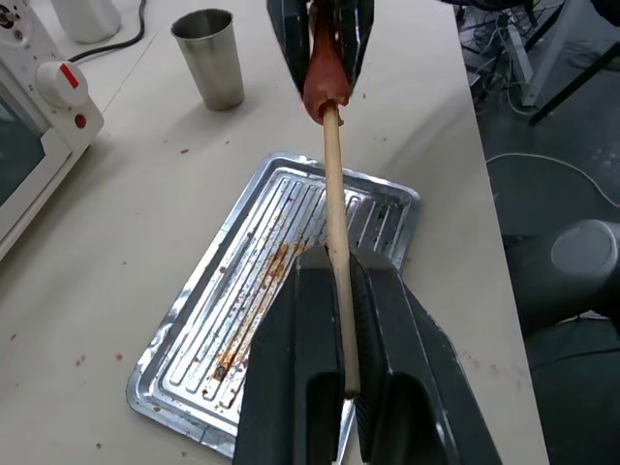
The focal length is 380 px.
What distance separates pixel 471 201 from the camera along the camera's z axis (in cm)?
30.2

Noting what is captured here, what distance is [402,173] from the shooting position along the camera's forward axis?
33.0 cm

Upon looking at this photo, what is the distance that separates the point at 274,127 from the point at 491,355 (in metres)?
0.287

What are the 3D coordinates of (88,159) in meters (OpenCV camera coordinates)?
(-0.231, -0.081, 0.399)

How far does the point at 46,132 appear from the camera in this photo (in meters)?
0.311

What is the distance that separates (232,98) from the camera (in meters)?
0.410

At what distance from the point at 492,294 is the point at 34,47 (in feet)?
1.246

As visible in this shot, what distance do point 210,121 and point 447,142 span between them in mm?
246

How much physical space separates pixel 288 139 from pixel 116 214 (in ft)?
0.580

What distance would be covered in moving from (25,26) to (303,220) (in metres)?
0.254

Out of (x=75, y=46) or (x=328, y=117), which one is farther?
(x=75, y=46)

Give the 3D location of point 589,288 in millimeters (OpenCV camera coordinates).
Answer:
(271, 51, 365)

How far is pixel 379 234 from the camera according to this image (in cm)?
28.9

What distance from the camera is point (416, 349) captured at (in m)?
0.062

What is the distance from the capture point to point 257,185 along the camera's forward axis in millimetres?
330

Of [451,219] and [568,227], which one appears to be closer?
[451,219]

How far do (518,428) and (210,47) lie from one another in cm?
37.8

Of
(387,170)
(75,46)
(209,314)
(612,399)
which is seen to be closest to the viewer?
(209,314)

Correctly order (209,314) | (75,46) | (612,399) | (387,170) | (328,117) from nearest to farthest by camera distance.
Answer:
(328,117), (209,314), (387,170), (75,46), (612,399)

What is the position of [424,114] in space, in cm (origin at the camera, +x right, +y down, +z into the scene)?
(11.5, -12.0, 37.7)

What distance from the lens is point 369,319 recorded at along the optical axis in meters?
0.068

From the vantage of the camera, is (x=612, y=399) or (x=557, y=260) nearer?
(x=557, y=260)

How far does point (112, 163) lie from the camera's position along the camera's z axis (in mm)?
394
